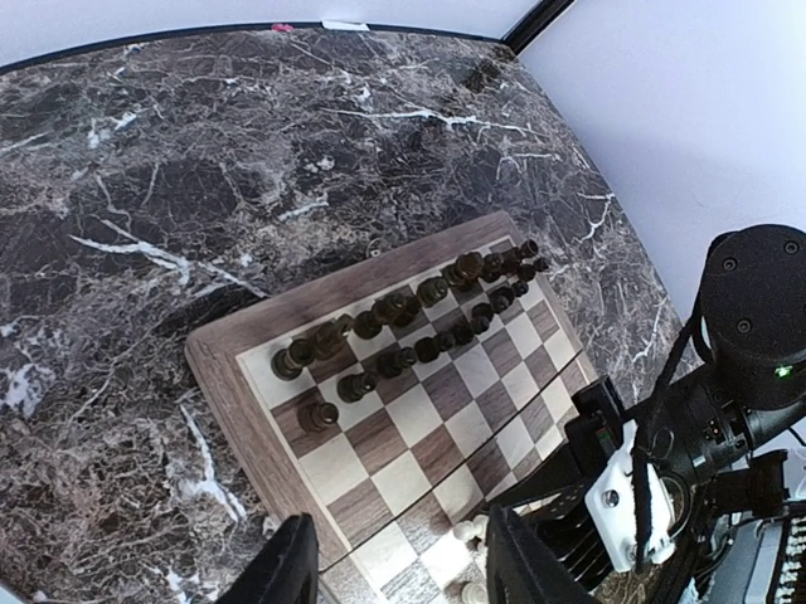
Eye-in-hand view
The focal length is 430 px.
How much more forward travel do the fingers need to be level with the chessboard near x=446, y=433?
14.4 cm

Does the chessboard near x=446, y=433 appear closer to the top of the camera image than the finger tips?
Yes

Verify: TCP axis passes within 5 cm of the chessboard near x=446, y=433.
No

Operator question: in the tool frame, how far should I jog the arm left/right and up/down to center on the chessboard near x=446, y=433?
3.1 cm right; 9.3 cm down

